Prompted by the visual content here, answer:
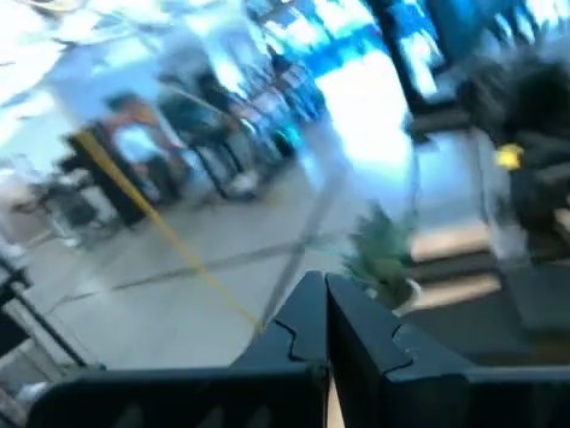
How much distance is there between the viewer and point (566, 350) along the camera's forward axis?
1.091 feet

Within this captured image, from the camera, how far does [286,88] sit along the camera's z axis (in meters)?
4.863

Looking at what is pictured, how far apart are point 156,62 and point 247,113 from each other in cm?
148.5

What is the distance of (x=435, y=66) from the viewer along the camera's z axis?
40.29 inches

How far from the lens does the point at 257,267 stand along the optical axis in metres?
3.023

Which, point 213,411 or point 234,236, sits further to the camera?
point 234,236

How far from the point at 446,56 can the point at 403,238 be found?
606 millimetres

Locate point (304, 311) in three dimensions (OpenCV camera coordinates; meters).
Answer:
(0.004, 0.020, 0.079)

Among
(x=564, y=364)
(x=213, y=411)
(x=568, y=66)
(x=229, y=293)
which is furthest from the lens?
(x=229, y=293)

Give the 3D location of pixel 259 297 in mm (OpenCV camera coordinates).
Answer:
(-171, 561, 2632)

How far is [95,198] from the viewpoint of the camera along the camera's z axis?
5.733 metres

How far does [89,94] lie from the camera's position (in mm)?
5222

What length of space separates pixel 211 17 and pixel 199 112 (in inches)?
48.66

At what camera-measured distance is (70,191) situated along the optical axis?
5.597 metres

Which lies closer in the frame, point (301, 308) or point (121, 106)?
point (301, 308)

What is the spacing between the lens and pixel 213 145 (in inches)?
190.85

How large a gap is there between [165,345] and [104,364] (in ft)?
1.771

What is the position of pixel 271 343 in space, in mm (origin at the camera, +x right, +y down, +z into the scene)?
(-2, 22, 66)

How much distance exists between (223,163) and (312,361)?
16.581 feet

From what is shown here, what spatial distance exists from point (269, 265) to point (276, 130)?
253.3cm

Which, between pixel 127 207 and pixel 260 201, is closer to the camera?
pixel 260 201

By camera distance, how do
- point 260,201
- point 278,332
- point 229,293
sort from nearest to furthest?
1. point 278,332
2. point 229,293
3. point 260,201

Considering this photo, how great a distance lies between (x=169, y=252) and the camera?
4.210 metres
